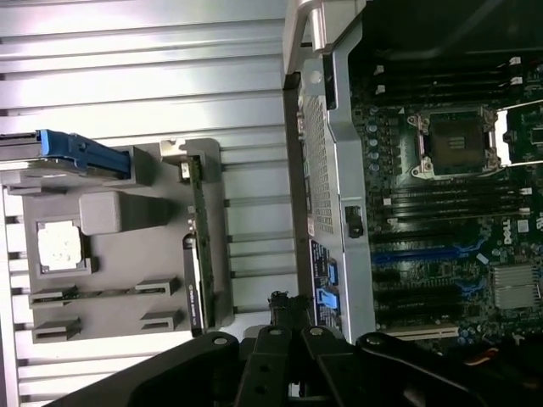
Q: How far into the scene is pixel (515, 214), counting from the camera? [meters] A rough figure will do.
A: Looks like 0.36 m.
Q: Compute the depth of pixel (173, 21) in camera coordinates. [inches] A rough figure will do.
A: About 15 in.
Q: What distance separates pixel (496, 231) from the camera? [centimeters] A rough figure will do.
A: Roughly 36 cm from the viewpoint.
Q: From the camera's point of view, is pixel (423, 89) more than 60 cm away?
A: No.
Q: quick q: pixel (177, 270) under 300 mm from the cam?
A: No.
